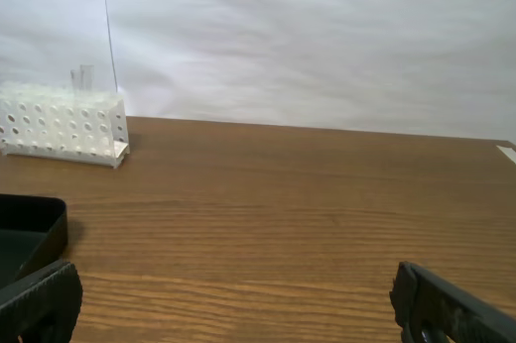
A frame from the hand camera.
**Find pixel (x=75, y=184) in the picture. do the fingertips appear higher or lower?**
Lower

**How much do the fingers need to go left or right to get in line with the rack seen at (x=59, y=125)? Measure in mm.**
Left by 248mm

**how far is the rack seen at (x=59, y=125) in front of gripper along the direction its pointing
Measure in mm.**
347mm

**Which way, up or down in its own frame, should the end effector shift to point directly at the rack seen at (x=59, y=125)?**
Down

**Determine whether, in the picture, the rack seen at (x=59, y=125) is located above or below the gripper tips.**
Above

